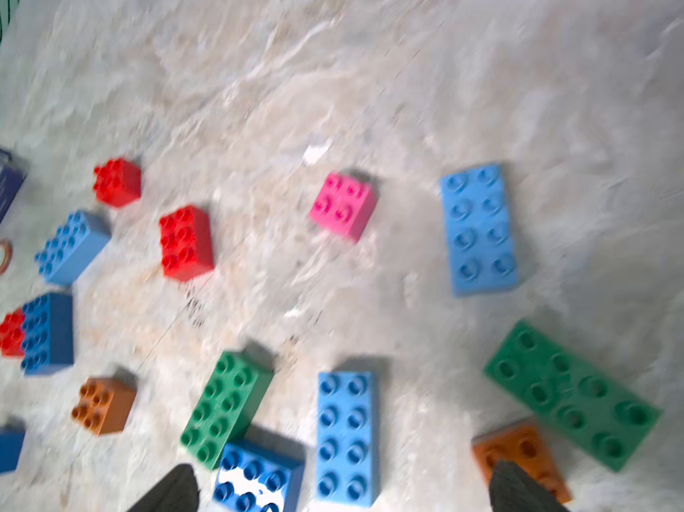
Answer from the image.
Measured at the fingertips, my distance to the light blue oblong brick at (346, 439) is 9cm.
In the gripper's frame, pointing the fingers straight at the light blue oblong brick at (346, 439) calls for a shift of 1cm to the right and 6cm down.
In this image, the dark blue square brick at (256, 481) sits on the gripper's left.
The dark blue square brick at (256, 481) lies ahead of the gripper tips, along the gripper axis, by 7cm.
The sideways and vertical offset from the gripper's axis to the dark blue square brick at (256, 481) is 5cm to the left and 9cm down.
